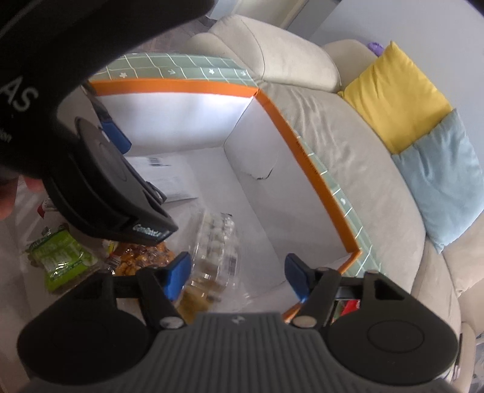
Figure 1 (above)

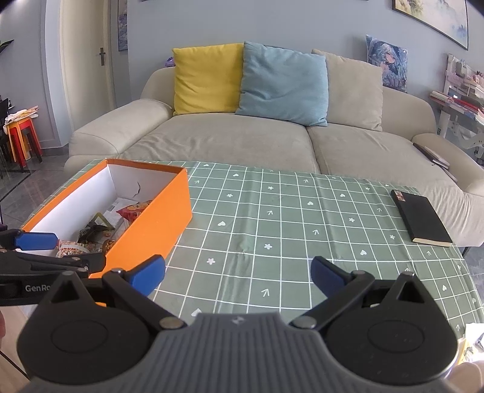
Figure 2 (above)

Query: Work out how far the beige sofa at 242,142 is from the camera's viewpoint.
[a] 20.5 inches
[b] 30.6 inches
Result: [b] 30.6 inches
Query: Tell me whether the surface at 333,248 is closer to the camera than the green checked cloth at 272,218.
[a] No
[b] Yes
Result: [b] Yes
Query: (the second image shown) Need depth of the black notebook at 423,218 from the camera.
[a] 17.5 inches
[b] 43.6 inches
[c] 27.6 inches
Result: [a] 17.5 inches
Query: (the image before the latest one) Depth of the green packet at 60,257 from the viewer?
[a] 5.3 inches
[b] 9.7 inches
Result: [a] 5.3 inches
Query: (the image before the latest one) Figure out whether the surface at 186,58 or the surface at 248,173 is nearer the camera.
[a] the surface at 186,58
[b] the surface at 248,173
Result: [b] the surface at 248,173
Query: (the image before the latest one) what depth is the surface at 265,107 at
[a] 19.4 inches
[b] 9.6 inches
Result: [b] 9.6 inches
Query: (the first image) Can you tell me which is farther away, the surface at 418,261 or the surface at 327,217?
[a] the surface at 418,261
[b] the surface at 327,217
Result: [a] the surface at 418,261
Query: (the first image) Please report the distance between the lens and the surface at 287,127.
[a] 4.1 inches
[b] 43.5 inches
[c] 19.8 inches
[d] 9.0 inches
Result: [d] 9.0 inches
